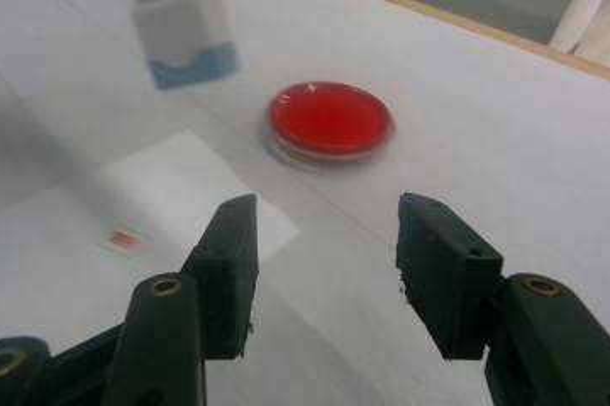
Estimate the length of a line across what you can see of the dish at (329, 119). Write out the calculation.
True size ≈ 7.4 cm
Edges: (269, 105), (389, 135)
Size in pixels = √((389 − 269)² + (135 − 105)²) = 124 px
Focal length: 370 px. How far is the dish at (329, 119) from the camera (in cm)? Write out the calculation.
Distance = focal length × true size ÷ size in pixels = 370 × 7.4 ÷ 124 = 22.1 cm
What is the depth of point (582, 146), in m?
0.242
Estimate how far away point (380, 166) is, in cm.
21.5
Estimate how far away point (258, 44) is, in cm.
32.1
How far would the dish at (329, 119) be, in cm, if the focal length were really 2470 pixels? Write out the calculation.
Distance = focal length × true size ÷ size in pixels = 2470 × 7.4 ÷ 124 = 147.4 cm
